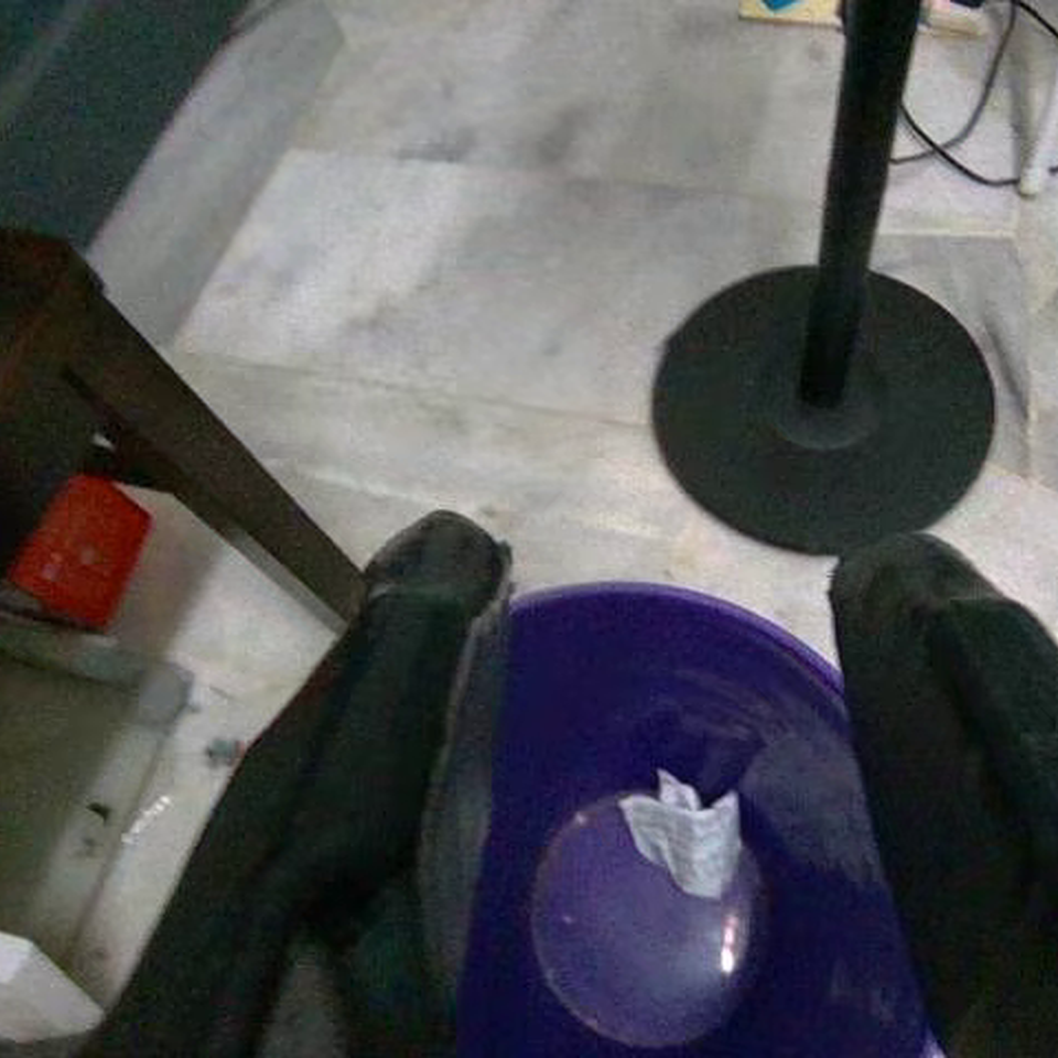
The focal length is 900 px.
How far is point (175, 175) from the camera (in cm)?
99.1
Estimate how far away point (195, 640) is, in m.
0.77
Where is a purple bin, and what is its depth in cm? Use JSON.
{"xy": [580, 942], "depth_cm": 62.3}
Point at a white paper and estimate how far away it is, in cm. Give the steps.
Position in the image: (688, 838)
Edge pixels: (624, 818), (739, 851)
Size in pixels = sqrt((739 - 624)^2 + (851 - 818)^2) = 120 px
Physical size ≈ 8.2 cm
Distance = focal length * physical size / size in pixels = 900 * 8.2 / 120 = 61.5 cm
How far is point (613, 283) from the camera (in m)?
0.86
